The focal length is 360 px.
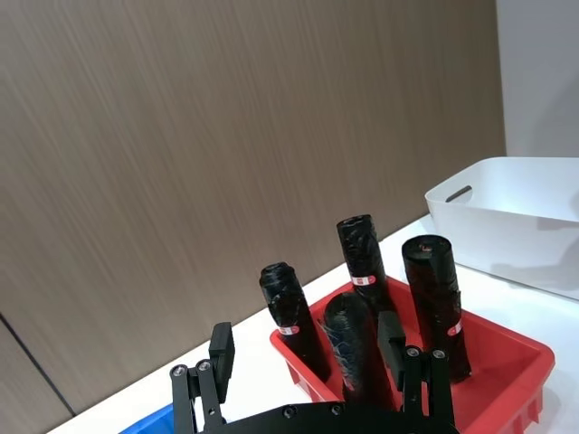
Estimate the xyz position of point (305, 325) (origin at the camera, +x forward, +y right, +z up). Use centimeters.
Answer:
(40.6, 1.6, -12.9)

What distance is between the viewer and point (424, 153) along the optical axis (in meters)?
0.738

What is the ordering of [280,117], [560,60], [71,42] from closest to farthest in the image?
[71,42]
[280,117]
[560,60]

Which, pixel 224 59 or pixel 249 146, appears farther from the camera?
pixel 249 146

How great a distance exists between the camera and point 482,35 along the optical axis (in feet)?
2.461

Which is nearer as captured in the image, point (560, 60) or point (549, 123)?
point (560, 60)

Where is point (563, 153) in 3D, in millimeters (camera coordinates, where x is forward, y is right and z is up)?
(758, 584, 126)

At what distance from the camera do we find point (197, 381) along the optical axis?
0.519 ft

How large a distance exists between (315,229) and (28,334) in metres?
0.450

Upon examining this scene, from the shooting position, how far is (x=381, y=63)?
646 mm

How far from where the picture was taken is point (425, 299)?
13.50 inches

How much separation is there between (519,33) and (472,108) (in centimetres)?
17.0

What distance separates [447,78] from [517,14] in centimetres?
19.5

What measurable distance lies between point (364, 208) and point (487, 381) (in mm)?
379

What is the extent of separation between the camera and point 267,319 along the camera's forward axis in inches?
23.49

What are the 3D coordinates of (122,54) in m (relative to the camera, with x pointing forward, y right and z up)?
(0.458, -0.219, 0.204)

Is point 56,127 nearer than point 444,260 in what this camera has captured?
No

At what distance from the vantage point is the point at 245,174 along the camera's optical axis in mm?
567

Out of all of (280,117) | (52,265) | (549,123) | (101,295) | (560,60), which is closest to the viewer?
(52,265)

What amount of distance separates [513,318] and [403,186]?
0.347 metres

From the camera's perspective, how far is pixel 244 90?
1.774ft

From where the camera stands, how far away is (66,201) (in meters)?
0.460

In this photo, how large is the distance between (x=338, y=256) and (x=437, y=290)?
1.163 feet
